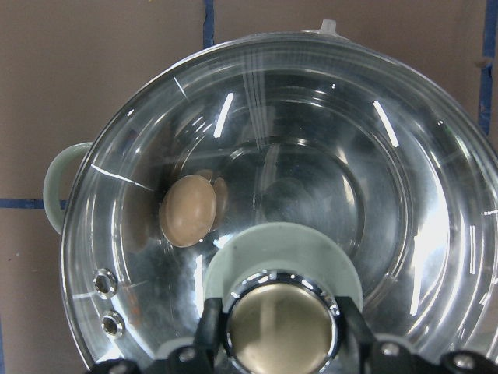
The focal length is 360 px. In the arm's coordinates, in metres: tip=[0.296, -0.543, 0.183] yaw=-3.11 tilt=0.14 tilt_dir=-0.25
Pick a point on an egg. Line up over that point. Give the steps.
Egg: pixel (187, 212)
Going straight down, the gripper lands at: (278, 319)
Offset right in the image: about -0.073 m
Offset up in the image: about 0.034 m
Image right, in the arm's axes = (cos(yaw), sin(yaw)) = (cos(-3.11), sin(-3.11)) = (-1.000, -0.032)
Image up, in the arm's axes = (-sin(yaw), cos(yaw)) = (0.032, -1.000)
Move = offset right * image right + offset up * image up = -0.073 * (-1.000, -0.032) + 0.034 * (0.032, -1.000) = (0.074, -0.032) m
Goal = tip + move = (0.296, -0.543) + (0.074, -0.032) = (0.370, -0.575) m
Length of the move = sqrt(0.074^2 + (-0.032)^2) = 0.081 m
Lined up to begin with (within 0.02 m)? 0.081 >= 0.02, so no
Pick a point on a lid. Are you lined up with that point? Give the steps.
Lid: pixel (324, 136)
Going straight down, the gripper lands at: (278, 319)
Offset right in the image: about 0.029 m
Offset up in the image: about 0.089 m
Image right, in the arm's axes = (cos(yaw), sin(yaw)) = (cos(-3.11), sin(-3.11)) = (-1.000, -0.032)
Image up, in the arm's axes = (-sin(yaw), cos(yaw)) = (0.032, -1.000)
Move = offset right * image right + offset up * image up = 0.029 * (-1.000, -0.032) + 0.089 * (0.032, -1.000) = (-0.026, -0.090) m
Goal = tip + move = (0.296, -0.543) + (-0.026, -0.090) = (0.270, -0.633) m
Length of the move = sqrt((-0.026)^2 + (-0.090)^2) = 0.094 m
Lined up (within 0.02 m)? 0.094 >= 0.02, so no
